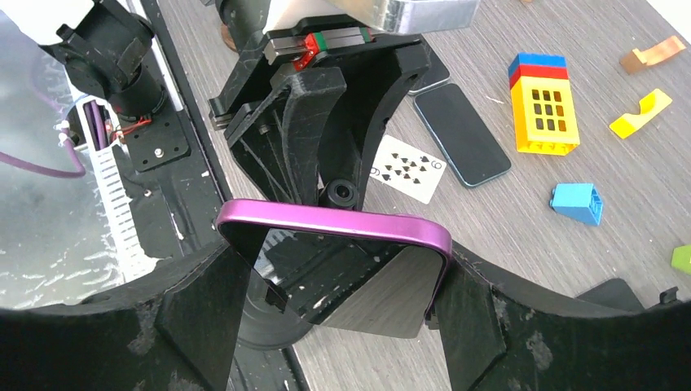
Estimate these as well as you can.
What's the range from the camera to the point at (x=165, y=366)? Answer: 7.7cm.
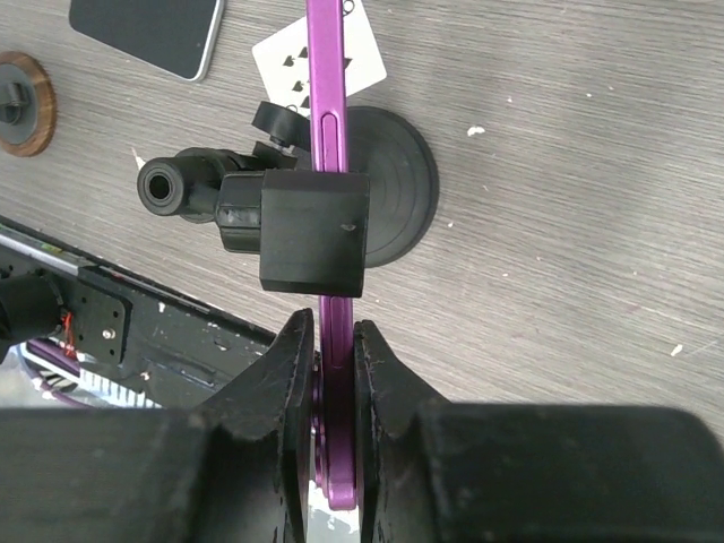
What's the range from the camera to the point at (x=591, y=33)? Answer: 28.7cm.
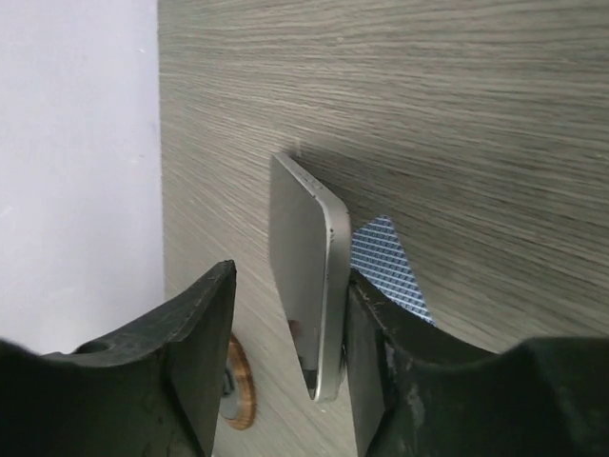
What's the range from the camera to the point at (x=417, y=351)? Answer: 7.6cm.
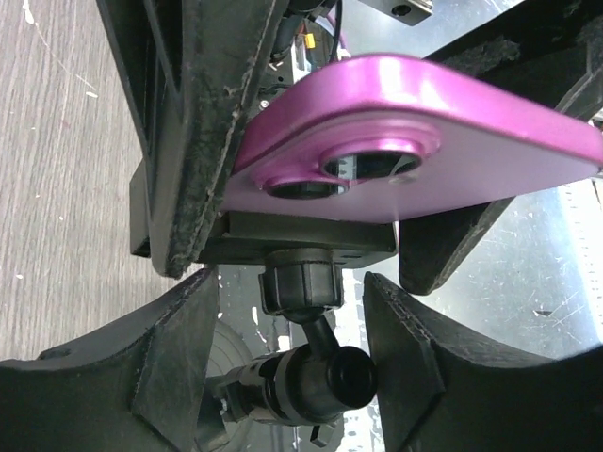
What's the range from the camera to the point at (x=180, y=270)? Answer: 8.5cm.
